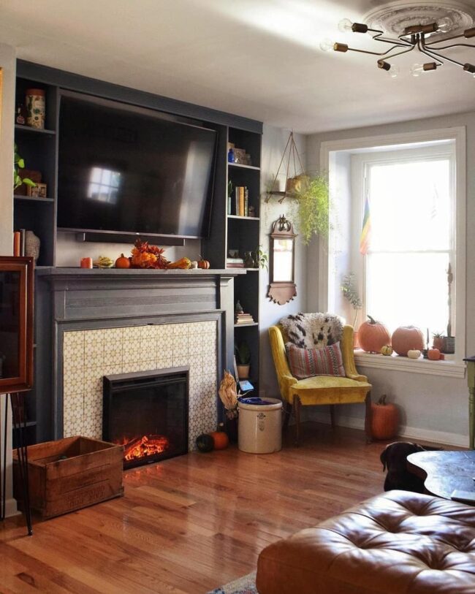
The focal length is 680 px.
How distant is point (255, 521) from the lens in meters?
3.65

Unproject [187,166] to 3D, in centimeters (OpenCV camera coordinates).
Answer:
(-37, -96, 502)

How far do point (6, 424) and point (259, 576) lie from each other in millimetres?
1912

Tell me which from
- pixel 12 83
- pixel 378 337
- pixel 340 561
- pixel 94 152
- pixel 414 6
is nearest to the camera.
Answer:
pixel 340 561

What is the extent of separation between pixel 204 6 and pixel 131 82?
1.40m

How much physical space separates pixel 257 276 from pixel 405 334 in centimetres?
132

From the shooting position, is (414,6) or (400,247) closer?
(414,6)

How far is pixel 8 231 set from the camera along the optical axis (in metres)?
3.68

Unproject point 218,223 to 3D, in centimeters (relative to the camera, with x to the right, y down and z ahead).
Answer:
(-15, -57, 534)

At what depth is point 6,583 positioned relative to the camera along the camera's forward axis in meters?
2.88

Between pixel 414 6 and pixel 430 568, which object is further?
pixel 414 6

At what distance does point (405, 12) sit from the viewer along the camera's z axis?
126 inches

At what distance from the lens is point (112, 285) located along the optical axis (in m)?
4.50

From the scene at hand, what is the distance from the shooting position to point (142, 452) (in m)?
4.67

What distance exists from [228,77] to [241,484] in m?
2.54

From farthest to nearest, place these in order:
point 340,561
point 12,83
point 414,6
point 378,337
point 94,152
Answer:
1. point 378,337
2. point 94,152
3. point 12,83
4. point 414,6
5. point 340,561

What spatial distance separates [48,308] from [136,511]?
51.9 inches

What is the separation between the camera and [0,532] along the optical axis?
345cm

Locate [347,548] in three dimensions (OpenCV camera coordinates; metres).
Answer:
(0.35, 0.81, 2.21)

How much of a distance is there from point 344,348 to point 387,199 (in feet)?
4.62

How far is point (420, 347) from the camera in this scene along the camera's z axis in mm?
5633

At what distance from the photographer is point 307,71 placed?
4141mm

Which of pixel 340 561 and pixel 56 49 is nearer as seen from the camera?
pixel 340 561
